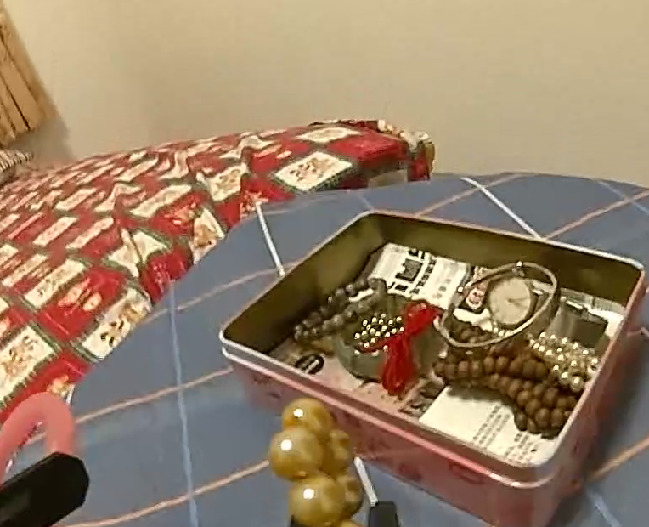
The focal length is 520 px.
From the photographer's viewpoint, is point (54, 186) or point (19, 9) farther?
point (19, 9)

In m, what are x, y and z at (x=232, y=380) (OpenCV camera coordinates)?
(-0.059, 0.073, 0.323)

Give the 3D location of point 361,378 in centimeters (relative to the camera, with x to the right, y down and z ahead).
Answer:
(2.1, 6.5, 29.0)

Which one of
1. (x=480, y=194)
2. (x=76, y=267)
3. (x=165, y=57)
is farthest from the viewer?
(x=165, y=57)

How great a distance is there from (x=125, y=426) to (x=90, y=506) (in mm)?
62

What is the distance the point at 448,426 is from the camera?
0.243 m

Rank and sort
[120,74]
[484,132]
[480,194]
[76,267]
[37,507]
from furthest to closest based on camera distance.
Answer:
[120,74] > [484,132] > [76,267] > [480,194] > [37,507]

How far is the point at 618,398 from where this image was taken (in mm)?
227

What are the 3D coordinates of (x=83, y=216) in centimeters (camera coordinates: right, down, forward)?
(-38.9, -9.3, 79.0)

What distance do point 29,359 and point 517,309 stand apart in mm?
418

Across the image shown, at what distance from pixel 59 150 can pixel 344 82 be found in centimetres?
138.0

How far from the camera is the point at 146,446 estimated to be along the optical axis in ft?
0.948

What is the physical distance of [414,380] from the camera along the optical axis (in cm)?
27.4

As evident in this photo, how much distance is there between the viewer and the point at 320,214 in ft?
1.514

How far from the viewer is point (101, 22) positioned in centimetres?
208.3

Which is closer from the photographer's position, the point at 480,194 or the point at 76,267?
the point at 480,194

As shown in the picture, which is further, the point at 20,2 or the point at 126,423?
the point at 20,2

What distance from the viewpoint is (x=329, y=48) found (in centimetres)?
161.1

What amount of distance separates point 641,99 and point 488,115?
455mm

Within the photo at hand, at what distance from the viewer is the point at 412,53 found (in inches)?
57.64

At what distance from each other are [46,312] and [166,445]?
287 mm

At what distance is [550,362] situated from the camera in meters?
0.225

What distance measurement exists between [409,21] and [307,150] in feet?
3.187
